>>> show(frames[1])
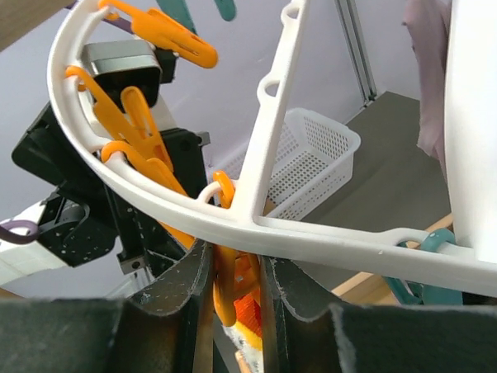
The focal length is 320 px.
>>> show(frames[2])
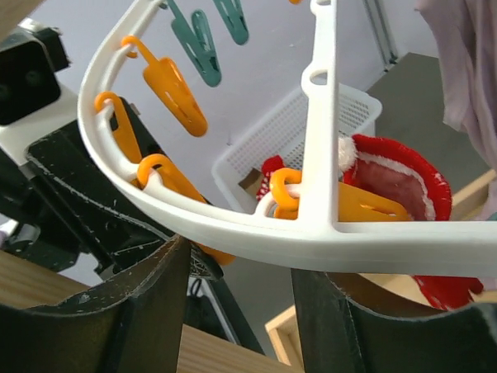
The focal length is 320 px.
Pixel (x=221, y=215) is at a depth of 0.100 metres.
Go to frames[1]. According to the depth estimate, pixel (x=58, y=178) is 0.281 metres from the camera.
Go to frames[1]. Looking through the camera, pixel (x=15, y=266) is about 0.330 metres away.
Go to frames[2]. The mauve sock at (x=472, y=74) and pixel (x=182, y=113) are 0.349 metres apart.
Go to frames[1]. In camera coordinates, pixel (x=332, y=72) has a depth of 0.842 metres.
